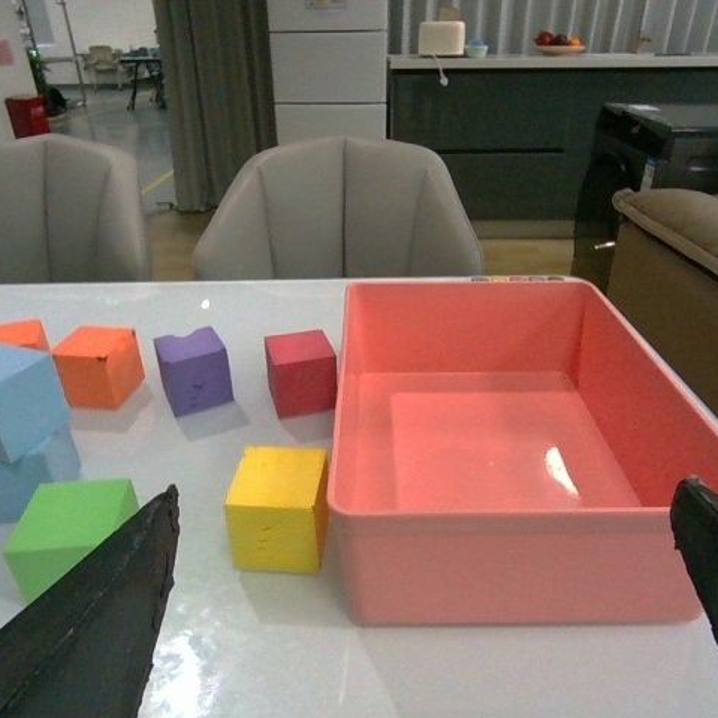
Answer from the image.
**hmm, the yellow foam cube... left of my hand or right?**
left

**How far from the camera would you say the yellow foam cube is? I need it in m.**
0.380 m

